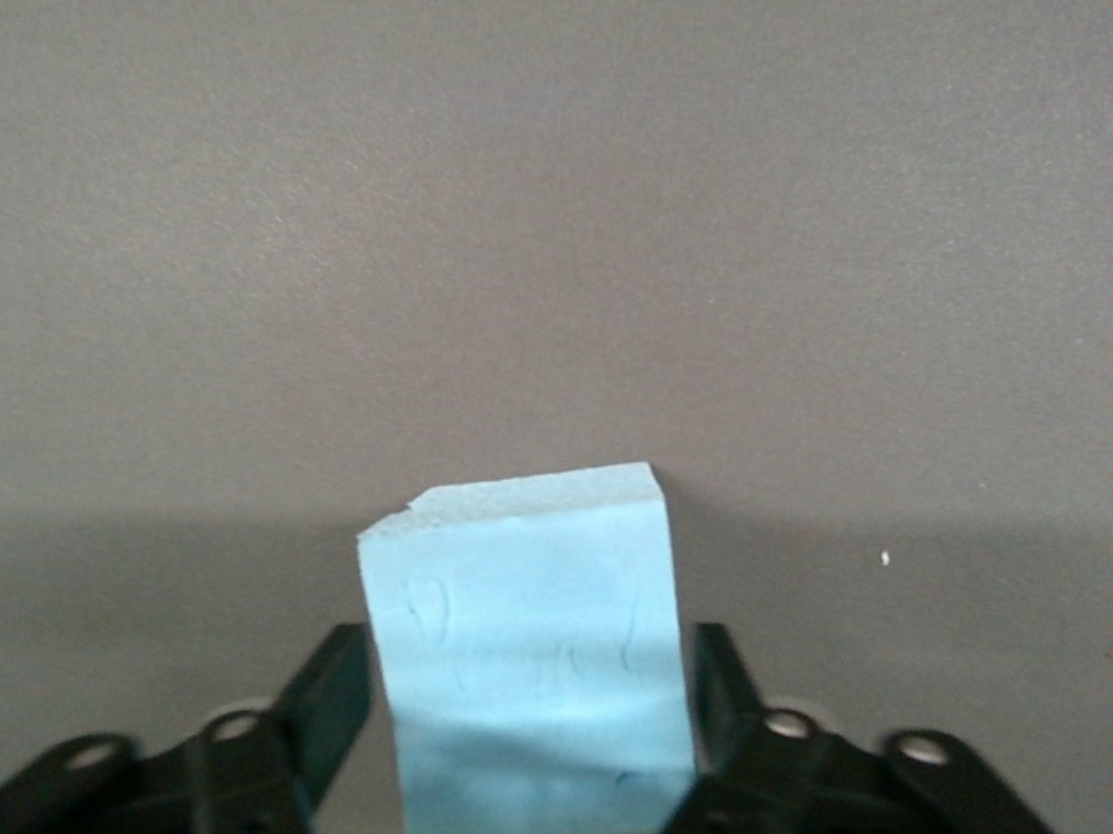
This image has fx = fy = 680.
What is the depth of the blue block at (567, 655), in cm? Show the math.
Physical span: about 5.9 cm
Opposite edges: (384, 678), (678, 642)
Span in the image = sqrt((678 - 384)^2 + (678 - 642)^2) = 296 px
Depth = focal length * physical span / span in the image = 680 * 5.9 / 296 = 13.6 cm
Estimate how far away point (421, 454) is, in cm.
17.8
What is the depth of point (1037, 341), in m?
0.172
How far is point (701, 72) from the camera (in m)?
0.171
